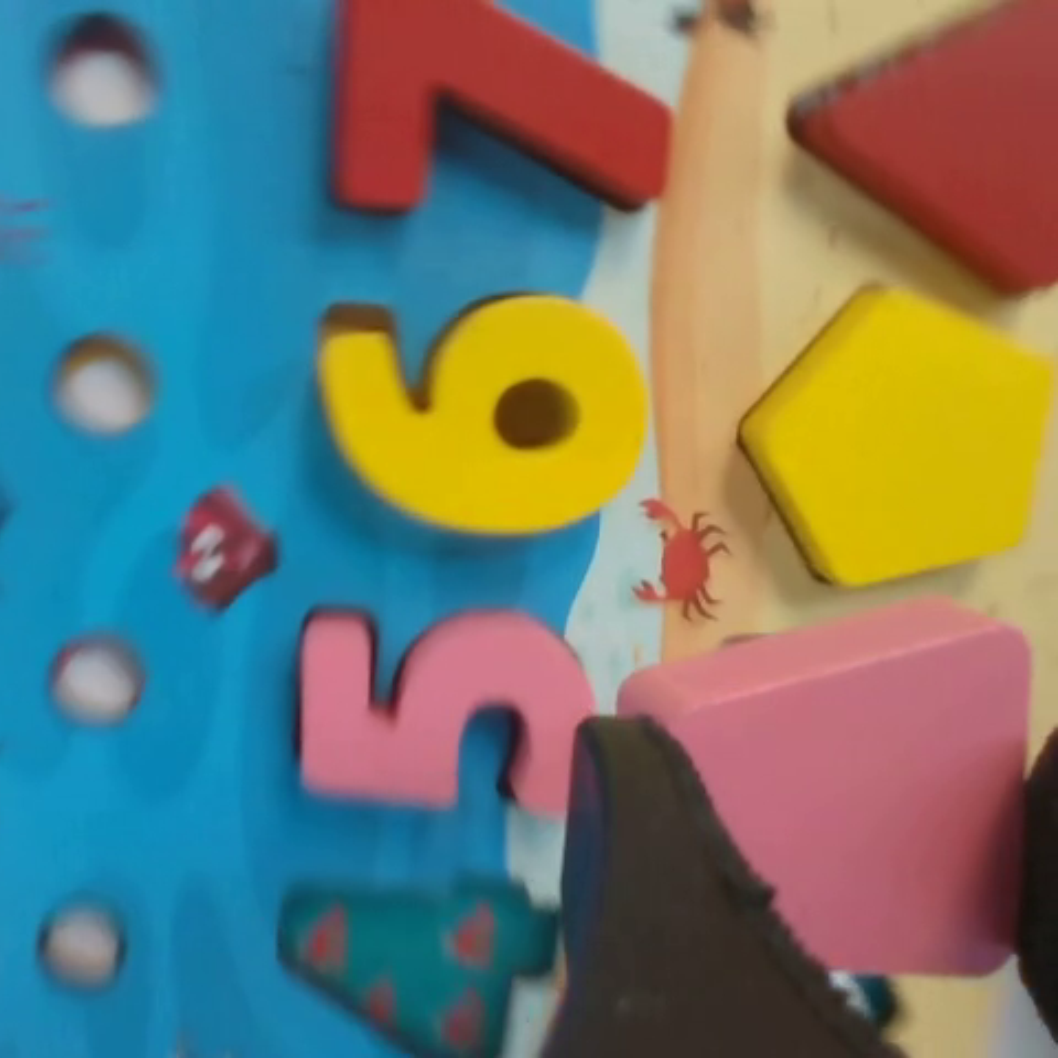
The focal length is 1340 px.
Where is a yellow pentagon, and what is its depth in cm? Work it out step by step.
Position in the image: (895, 433)
Opposite edges: (803, 352), (1016, 544)
Size in pixels = sqrt((1016 - 803)^2 + (544 - 352)^2) = 287 px
Actual size: about 3.5 cm
Depth = focal length * actual size / size in pixels = 1340 * 3.5 / 287 = 16.3 cm
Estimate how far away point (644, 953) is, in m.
0.075
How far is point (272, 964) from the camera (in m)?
0.184
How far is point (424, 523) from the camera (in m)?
0.169
